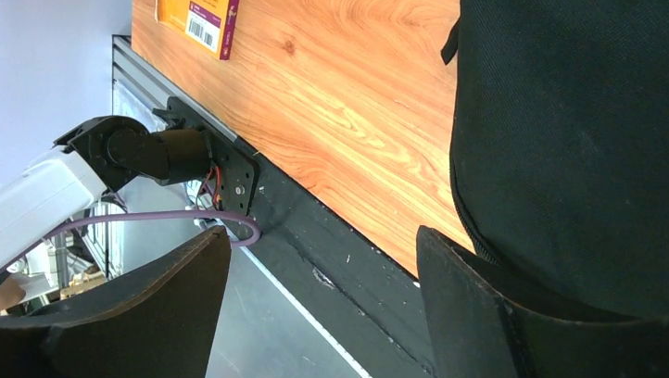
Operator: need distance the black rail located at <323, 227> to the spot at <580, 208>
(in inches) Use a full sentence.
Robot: The 3D distance between the black rail located at <323, 227> and the spot at <580, 208> comes to 9.4 in.
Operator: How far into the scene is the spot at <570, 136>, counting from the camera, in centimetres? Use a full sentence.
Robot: Along the camera's viewing axis, the spot at <570, 136> is 17.1 cm out.
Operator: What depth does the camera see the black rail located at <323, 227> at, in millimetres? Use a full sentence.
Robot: In this image, the depth of the black rail located at <323, 227> is roughly 377 mm.
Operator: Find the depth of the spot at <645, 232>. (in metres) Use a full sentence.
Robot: The spot at <645, 232> has a depth from the camera of 0.152 m.
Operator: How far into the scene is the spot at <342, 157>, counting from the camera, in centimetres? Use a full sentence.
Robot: From the lens, the spot at <342, 157> is about 34.6 cm away.
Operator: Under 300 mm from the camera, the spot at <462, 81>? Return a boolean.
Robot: true
